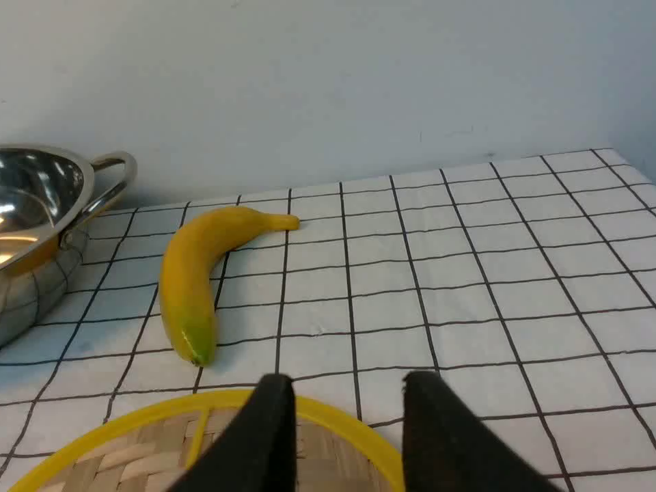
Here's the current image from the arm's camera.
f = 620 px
depth at the spot at pixel [115, 80]: 52 centimetres
the spot at pixel [251, 135] camera distance: 55 centimetres
greater camera distance (the spot at pixel [154, 167], the spot at pixel [136, 264]): the spot at pixel [154, 167]
distance camera to the spot at pixel [166, 70]: 52 centimetres
the spot at pixel [419, 447] depth estimate: 10 centimetres
the spot at pixel [141, 226] camera distance: 55 centimetres
est. distance the spot at pixel [136, 264] to the spot at pixel [154, 167]: 11 centimetres
